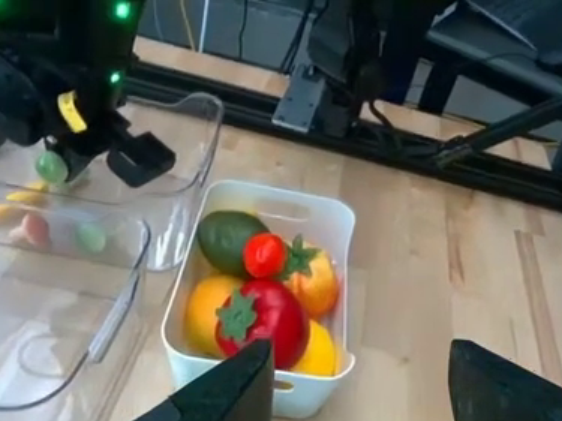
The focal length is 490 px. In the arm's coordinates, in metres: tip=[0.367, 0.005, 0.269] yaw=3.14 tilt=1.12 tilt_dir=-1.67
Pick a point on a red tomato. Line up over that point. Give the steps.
Red tomato: at (263, 312)
Where the gripper would land: below the picture
Offset right in the picture ≈ -0.016 m
Offset up in the picture ≈ 0.150 m
Picture right, in the arm's axes = (cos(yaw), sin(yaw)) = (cos(3.14), sin(3.14)) = (-1.000, 0.002)
Picture up, in the arm's axes = (-sin(yaw), cos(yaw)) = (-0.002, -1.000)
Move = offset right × picture right + offset up × picture up = -0.016 × (-1.000, 0.002) + 0.150 × (-0.002, -1.000) = (0.016, -0.150) m
Target = tip + move = (0.367, 0.005) + (0.016, -0.150) = (0.383, -0.145) m
Distance to move = √(0.016² + (-0.150)²) = 0.151 m
Already lined up (within 0.02 m)? 0.151 ≥ 0.02, so no
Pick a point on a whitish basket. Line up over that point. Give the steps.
Whitish basket: at (295, 211)
Where the gripper would land: below the picture
Offset right in the picture ≈ 0.006 m
Offset up in the picture ≈ 0.308 m
Picture right, in the arm's axes = (cos(yaw), sin(yaw)) = (cos(3.14), sin(3.14)) = (-1.000, 0.002)
Picture up, in the arm's axes = (-sin(yaw), cos(yaw)) = (-0.002, -1.000)
Move = offset right × picture right + offset up × picture up = 0.006 × (-1.000, 0.002) + 0.308 × (-0.002, -1.000) = (-0.007, -0.308) m
Target = tip + move = (0.367, 0.005) + (-0.007, -0.308) = (0.360, -0.303) m
Distance to move = √((-0.007)² + (-0.308)²) = 0.308 m
Already lined up (within 0.02 m)? 0.308 ≥ 0.02, so no
